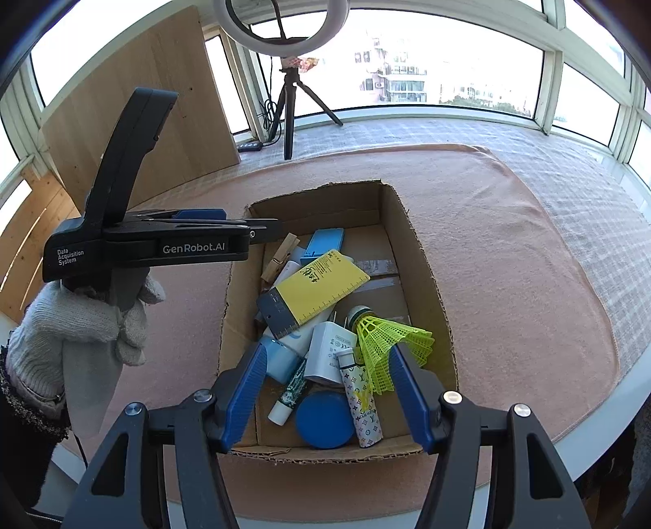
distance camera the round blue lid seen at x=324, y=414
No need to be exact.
Around 18 cm.
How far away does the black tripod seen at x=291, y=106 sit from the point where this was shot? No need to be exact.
Around 39 cm.
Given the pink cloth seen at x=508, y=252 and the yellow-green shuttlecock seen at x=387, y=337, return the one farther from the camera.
The pink cloth.
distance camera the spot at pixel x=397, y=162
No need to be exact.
Around 39 cm.
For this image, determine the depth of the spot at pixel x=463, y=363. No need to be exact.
Around 20 cm.
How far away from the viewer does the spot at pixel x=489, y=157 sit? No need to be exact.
Around 38 cm.
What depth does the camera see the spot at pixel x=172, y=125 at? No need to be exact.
Around 38 cm.
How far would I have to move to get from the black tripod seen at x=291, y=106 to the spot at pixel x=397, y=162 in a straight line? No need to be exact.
Around 23 cm.
